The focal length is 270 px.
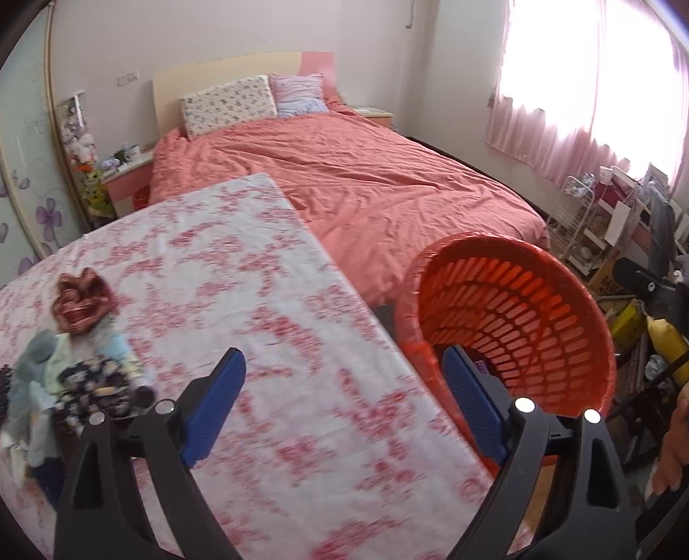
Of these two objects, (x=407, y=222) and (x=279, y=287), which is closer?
(x=279, y=287)

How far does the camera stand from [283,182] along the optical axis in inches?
37.96

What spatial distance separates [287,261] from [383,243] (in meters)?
0.460

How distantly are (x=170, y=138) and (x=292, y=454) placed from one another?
1.968m

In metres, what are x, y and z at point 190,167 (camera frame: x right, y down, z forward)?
(-0.760, -0.558, 1.102)

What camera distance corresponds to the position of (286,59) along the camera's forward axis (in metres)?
1.613

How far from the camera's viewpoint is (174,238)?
278 millimetres

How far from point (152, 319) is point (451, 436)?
10.06 inches

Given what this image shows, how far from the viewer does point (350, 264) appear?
631 millimetres

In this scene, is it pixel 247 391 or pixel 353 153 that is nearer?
pixel 247 391

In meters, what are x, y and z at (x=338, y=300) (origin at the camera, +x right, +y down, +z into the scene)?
(-0.005, 0.017, 0.226)

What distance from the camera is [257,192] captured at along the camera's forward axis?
0.355 meters

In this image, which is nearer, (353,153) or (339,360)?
(339,360)

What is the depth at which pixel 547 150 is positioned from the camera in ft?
5.137

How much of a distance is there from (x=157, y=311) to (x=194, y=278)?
0.163 feet

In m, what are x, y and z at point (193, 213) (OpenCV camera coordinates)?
(-0.203, -0.090, 0.316)

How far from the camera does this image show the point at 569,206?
5.154ft

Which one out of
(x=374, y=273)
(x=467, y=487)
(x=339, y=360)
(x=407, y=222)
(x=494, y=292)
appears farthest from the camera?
(x=407, y=222)

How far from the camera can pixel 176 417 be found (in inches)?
2.43

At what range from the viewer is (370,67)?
2.072m

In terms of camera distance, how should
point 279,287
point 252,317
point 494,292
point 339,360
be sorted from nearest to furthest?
point 339,360, point 252,317, point 279,287, point 494,292

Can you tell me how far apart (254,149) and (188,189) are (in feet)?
1.532

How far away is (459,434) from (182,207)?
16.17 inches
